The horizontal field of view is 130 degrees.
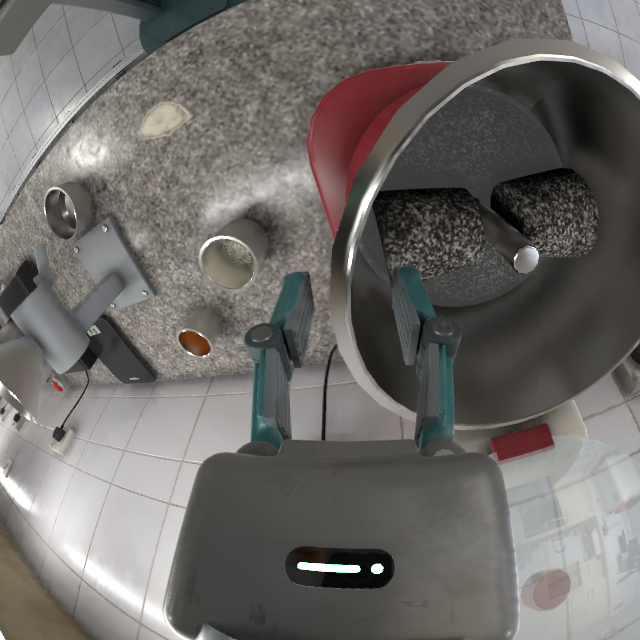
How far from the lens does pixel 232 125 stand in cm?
27.7

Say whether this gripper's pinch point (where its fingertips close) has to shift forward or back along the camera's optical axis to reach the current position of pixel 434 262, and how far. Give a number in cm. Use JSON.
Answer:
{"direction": "forward", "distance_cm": 6.4}

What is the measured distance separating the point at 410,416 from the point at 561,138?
0.954 feet

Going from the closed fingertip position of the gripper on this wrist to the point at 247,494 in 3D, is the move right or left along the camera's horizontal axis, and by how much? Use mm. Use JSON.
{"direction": "left", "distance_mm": 30}

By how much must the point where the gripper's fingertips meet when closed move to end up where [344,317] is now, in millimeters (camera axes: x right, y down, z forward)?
(-4, 6, 1)

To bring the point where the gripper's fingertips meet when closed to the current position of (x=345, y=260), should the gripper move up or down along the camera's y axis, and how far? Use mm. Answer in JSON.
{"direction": "up", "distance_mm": 17}

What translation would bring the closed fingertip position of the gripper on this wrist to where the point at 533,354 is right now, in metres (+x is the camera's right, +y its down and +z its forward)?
(0.198, 0.042, 0.090)

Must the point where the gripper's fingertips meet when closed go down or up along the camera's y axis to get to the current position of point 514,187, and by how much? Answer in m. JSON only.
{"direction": "up", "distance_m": 0.101}

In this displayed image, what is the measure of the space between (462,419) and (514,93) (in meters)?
0.285

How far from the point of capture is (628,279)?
13.5 cm

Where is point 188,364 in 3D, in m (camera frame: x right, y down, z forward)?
(-0.297, 0.100, 0.585)

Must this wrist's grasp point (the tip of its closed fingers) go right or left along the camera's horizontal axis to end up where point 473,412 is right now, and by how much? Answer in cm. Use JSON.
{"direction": "right", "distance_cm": 11.5}

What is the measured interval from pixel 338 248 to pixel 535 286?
287 mm

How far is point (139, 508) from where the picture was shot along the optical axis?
0.374m

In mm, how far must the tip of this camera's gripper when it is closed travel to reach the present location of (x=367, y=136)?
131

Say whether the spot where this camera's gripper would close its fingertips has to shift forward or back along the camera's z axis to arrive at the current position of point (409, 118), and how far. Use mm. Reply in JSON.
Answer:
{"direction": "back", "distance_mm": 59}

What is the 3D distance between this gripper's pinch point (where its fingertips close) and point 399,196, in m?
0.116

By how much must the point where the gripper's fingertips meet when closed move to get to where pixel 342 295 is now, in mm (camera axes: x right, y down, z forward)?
(-6, -4, -8)

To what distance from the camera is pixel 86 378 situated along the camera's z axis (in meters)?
0.726

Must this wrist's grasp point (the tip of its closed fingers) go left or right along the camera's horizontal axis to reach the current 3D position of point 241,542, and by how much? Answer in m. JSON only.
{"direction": "left", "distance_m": 0.031}
